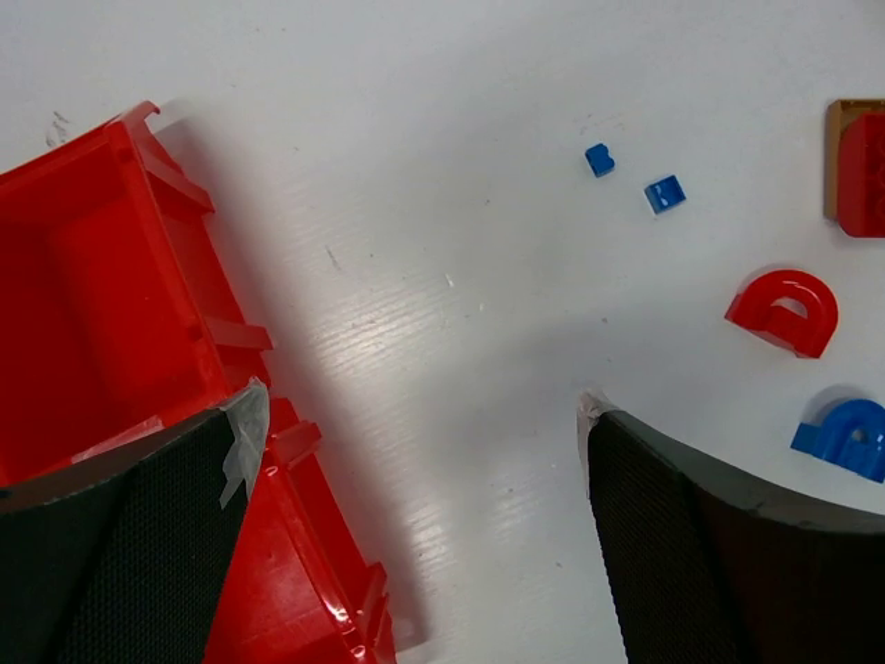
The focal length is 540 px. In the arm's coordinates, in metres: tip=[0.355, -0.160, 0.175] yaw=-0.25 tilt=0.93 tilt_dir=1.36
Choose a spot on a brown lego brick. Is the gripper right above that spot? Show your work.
Brown lego brick: at (844, 111)
Spot straight below the gripper: (448, 381)
Offset right in the picture ≈ 0.221 m
Offset up in the picture ≈ 0.152 m
Picture right, in the arm's axes = (cos(yaw), sin(yaw)) = (cos(-0.25), sin(-0.25)) = (0.969, -0.247)
Picture up, in the arm's axes = (-sin(yaw), cos(yaw)) = (0.247, 0.969)
Move = offset right * picture right + offset up * picture up = 0.221 * (0.969, -0.247) + 0.152 * (0.247, 0.969) = (0.252, 0.093) m
New position = tip + move = (0.355, -0.160) + (0.252, 0.093) = (0.607, -0.067) m
Distance to move = sqrt(0.252^2 + 0.093^2) = 0.269 m
Lined up (within 0.02 m)? 0.269 >= 0.02, so no
